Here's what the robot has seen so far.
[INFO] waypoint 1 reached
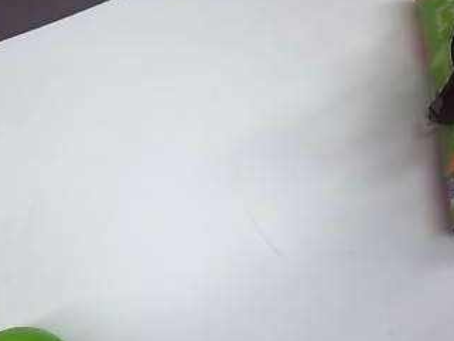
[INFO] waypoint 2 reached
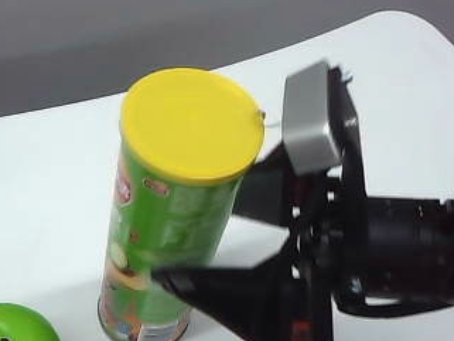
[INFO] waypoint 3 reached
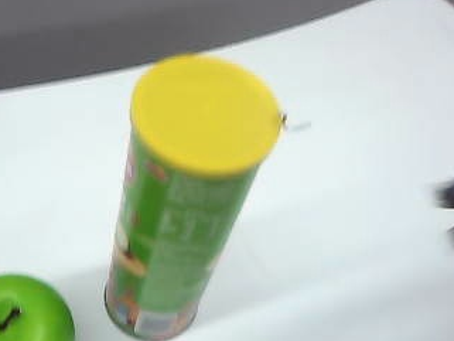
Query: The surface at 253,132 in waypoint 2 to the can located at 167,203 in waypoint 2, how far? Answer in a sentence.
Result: It comes to 2.2 inches.
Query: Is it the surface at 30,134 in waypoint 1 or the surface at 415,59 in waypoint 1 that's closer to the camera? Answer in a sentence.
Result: The surface at 30,134 in waypoint 1 is the nearer one.
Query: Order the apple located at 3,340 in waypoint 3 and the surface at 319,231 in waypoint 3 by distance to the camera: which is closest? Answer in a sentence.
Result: The closer one is the apple located at 3,340 in waypoint 3.
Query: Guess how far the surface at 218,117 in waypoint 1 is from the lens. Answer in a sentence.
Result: The depth is 19.3 inches.
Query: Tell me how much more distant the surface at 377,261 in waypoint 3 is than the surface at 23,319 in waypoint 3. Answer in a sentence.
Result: The surface at 377,261 in waypoint 3 is farther by 6.4 inches.
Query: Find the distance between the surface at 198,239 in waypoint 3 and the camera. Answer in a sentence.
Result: It's 13.0 inches away.
